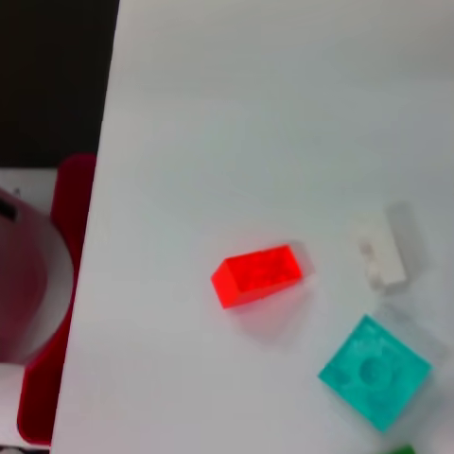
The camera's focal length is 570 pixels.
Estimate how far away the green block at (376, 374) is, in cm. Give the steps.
Actual size ≈ 3.1 cm
Endpoints: (341, 347), (408, 400)
Apparent size = sqrt((408 - 341)^2 + (400 - 347)^2) = 85 px
Distance = focal length * actual size / apparent size = 570 * 3.1 / 85 = 20.8 cm
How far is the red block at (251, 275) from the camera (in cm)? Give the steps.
Actual size ≈ 3.5 cm
Endpoints: (216, 288), (295, 260)
Apparent size = sqrt((295 - 216)^2 + (288 - 260)^2) = 84 px
Distance = focal length * actual size / apparent size = 570 * 3.5 / 84 = 23.8 cm
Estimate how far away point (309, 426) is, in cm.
22.6
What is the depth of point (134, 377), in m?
0.24
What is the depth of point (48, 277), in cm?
68.8
